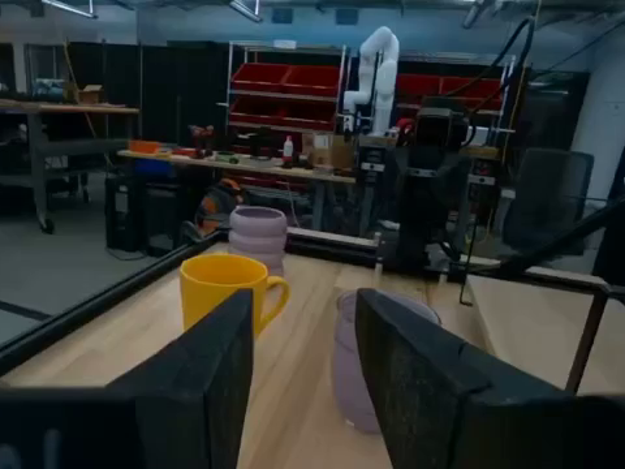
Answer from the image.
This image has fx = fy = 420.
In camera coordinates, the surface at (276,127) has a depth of 3.43 m.
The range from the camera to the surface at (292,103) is 3.66 m.
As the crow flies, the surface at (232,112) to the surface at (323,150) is 1.19 m.
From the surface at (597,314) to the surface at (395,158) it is 0.36 m.
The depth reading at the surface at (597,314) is 0.25 m.
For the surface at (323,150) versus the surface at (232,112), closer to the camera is the surface at (323,150).
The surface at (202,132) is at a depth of 3.17 m.
